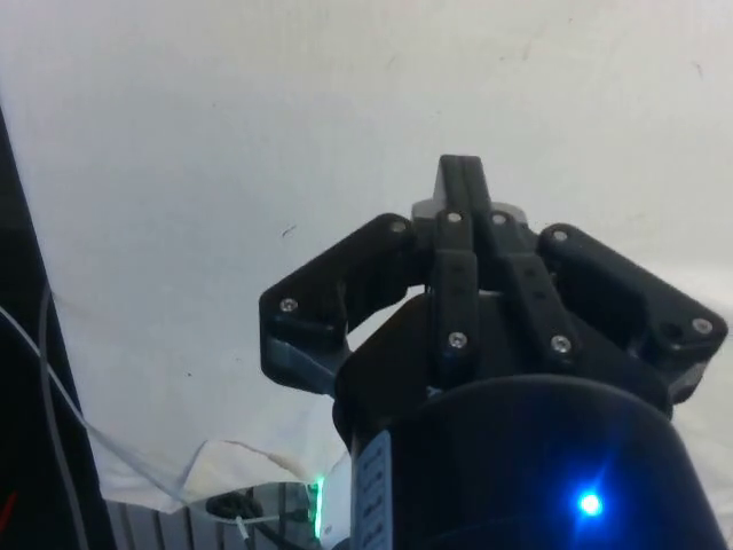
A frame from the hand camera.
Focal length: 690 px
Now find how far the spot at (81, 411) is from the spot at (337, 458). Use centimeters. 29.1 cm
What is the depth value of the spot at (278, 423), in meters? 0.779 m or so.
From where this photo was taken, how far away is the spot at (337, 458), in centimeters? It's about 81.2 cm away.
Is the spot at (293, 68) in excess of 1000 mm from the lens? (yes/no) No
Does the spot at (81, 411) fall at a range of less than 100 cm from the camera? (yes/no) Yes
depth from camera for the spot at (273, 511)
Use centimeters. 87.3 cm, roughly.
